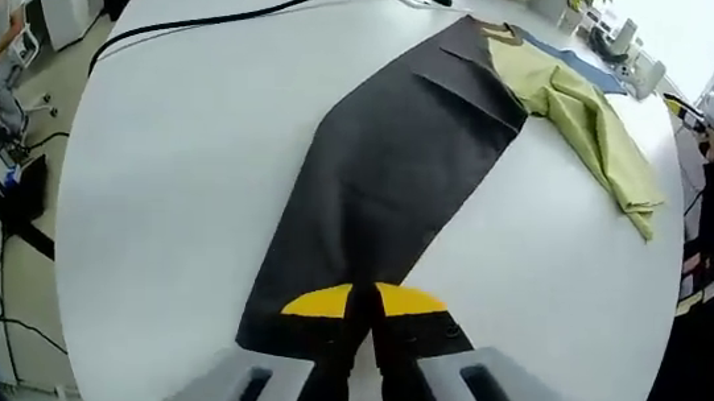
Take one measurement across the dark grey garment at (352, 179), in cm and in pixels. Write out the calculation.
True size ≈ 8.9 cm
Opposite edges: (311, 146), (430, 241)
Size in the image = √((430 - 311)² + (241 - 146)²) = 152 px
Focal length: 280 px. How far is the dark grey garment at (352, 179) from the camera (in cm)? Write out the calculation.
Distance from the camera = focal length · true size / size in the image = 280 · 8.9 / 152 = 16.4 cm
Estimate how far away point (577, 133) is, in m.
0.233
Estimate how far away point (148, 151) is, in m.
0.142
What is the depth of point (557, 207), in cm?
18.0
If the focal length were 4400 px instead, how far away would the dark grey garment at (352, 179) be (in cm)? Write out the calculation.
Distance from the camera = focal length · true size / size in the image = 4400 · 8.9 / 152 = 257.6 cm
